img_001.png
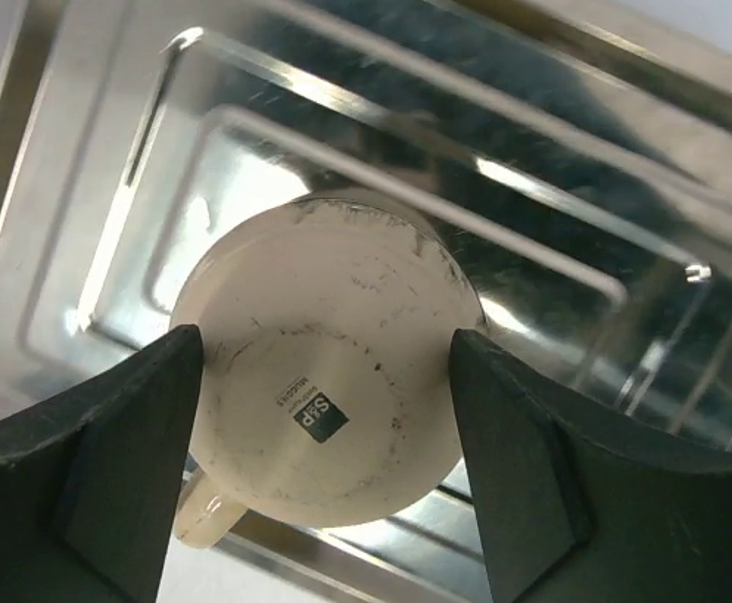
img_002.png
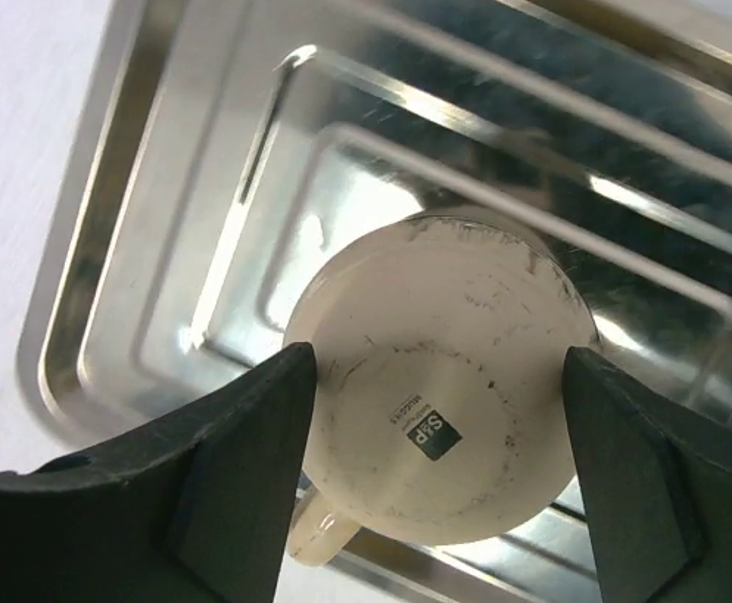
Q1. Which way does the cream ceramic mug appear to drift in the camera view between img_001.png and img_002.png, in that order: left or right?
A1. Right.

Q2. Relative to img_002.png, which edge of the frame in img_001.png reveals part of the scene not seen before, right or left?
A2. Right.

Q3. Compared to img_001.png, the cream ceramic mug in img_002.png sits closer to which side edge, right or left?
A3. Right.

